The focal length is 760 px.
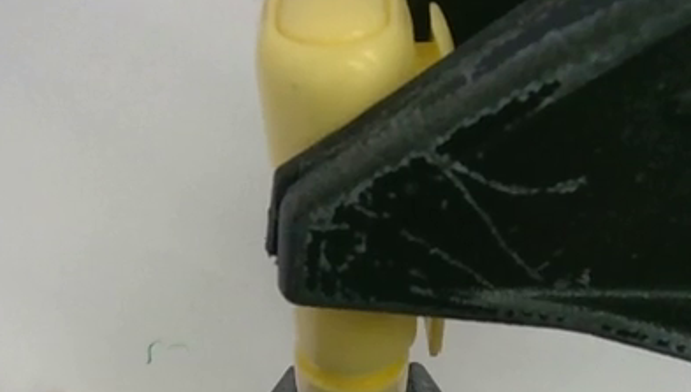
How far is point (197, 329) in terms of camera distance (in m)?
0.34

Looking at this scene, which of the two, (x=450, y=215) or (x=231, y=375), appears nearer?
(x=450, y=215)

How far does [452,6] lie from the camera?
81mm

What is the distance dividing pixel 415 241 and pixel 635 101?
2.1 cm

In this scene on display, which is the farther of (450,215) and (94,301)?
(94,301)

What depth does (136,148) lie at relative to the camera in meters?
0.37

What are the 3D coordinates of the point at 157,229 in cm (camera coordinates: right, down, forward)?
(-8.7, 1.6, 35.5)

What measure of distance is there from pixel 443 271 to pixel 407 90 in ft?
0.05

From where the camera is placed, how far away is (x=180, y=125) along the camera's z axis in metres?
0.37

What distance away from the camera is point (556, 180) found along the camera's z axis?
0.198 ft

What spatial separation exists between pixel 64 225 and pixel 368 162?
32.4cm

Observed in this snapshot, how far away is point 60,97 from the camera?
380 millimetres

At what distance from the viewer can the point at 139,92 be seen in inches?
14.97

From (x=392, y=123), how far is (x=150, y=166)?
1.053 feet

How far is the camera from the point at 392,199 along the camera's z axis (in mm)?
62

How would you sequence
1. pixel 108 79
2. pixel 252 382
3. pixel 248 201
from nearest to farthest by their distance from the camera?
pixel 252 382 → pixel 248 201 → pixel 108 79

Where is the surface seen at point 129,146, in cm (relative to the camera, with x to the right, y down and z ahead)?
(-10.3, -2.3, 37.0)

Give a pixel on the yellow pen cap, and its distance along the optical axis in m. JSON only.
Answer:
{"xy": [327, 43], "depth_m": 0.066}
